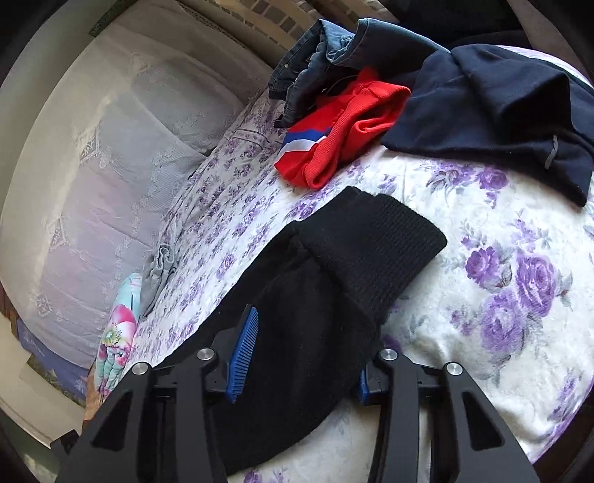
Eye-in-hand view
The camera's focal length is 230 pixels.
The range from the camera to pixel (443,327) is 7.1 cm.
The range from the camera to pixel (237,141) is 65.6 cm.
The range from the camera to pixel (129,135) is 59.5 cm.
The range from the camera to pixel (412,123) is 14.1 cm.
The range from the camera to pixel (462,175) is 9.5 cm.
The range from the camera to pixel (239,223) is 37.4 cm.
